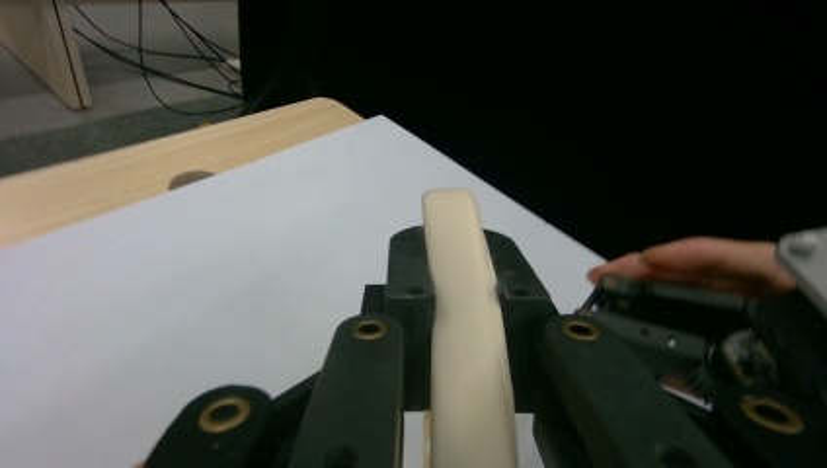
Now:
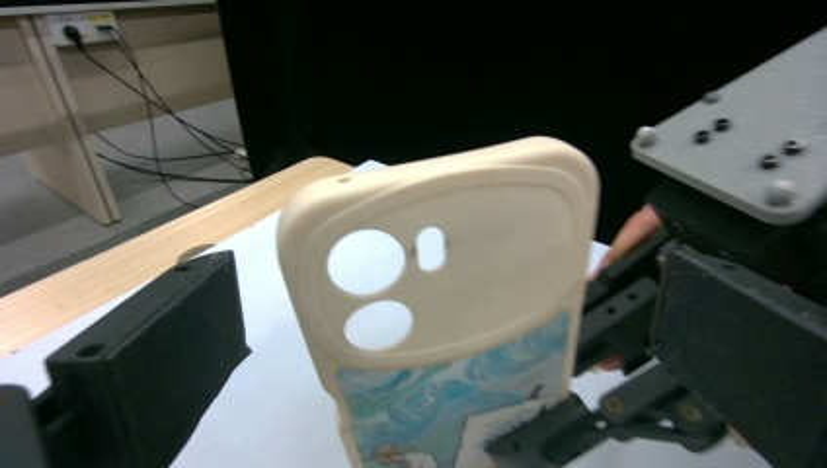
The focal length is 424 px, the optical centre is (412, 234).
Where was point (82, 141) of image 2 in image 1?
[58, 10]
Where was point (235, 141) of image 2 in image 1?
[229, 49]
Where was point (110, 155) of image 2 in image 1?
[87, 32]
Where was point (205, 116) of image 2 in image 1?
[200, 13]
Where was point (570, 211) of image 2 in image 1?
moved
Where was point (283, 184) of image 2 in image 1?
[287, 121]
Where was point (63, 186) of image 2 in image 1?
[29, 55]
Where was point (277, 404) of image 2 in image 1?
[262, 355]
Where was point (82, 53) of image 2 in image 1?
out of view
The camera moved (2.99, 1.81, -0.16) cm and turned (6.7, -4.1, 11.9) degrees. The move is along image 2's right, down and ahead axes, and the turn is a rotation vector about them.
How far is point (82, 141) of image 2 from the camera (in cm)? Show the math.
Same point in image 1: (58, 10)
Lens distortion: small
Without the rotation = (58, 10) rotated by (-6.7, 4.1, -11.9) degrees = (90, 146)
Shift in x = 90 - 82 = 8 px, too small to triangulate
Depth ≈ 134.1 cm
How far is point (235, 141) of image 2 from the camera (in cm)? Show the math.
Same point in image 1: (229, 49)
Lens distortion: small
Without the rotation = (229, 49) rotated by (-6.7, 4.1, -11.9) degrees = (243, 145)
Shift in x = 243 - 235 = 8 px, too small to triangulate
Depth ≈ 201.1 cm
